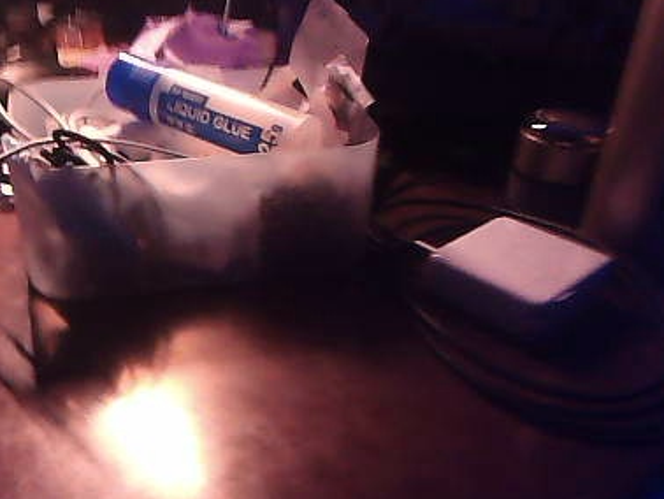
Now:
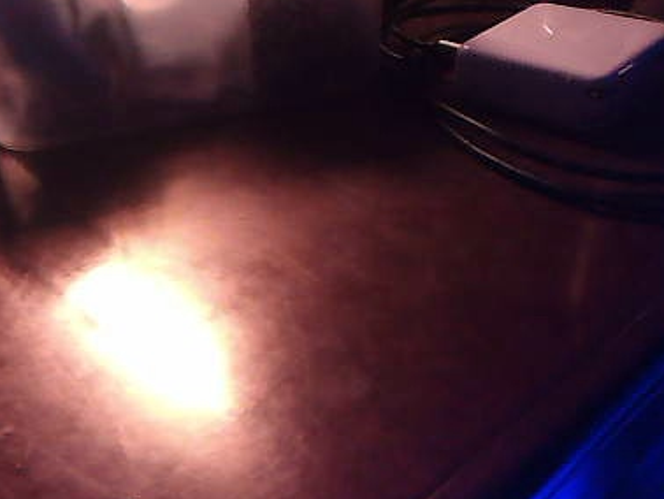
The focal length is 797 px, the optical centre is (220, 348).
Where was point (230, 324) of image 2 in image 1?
[225, 494]
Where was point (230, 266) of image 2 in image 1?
[228, 436]
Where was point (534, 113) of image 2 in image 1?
[490, 319]
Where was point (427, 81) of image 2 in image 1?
[405, 272]
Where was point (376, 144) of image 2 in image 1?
[358, 330]
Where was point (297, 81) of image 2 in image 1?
[296, 262]
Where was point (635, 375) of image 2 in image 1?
out of view
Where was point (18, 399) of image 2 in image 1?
out of view
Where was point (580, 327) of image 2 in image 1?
out of view
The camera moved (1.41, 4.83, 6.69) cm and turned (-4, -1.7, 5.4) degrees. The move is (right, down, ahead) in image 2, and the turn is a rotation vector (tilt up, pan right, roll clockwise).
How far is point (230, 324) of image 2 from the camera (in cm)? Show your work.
Same point in image 1: (225, 494)
Lens distortion: small
Corrected for the turn = (225, 494) rotated by (4, 1.7, -5.4) degrees = (259, 435)
Parallax in y = 435 − 324 = 111 px
Pixels from centre = 435 − 348 = 87 px
Depth = (focal length × move down − pixels from centre × move ahead) ÷ parallax = (797 × 4.83 − 87 × 6.69) ÷ 111 = (3849.51 − 582.03) ÷ 111 = 3267.48 ÷ 111 = 29.4 cm
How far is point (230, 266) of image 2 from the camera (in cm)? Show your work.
Same point in image 1: (228, 436)
Lens distortion: small
Corrected for the turn = (228, 436) rotated by (4, 1.7, -5.4) degrees = (257, 378)
Parallax in y = 378 − 266 = 112 px
Pixels from centre = 378 − 348 = 30 px
Depth = (focal length × move down − pixels from centre × move ahead) ÷ parallax = (797 × 4.83 − 30 × 6.69) ÷ 112 = (3849.51 − 200.7) ÷ 112 = 3648.81 ÷ 112 = 32.6 cm
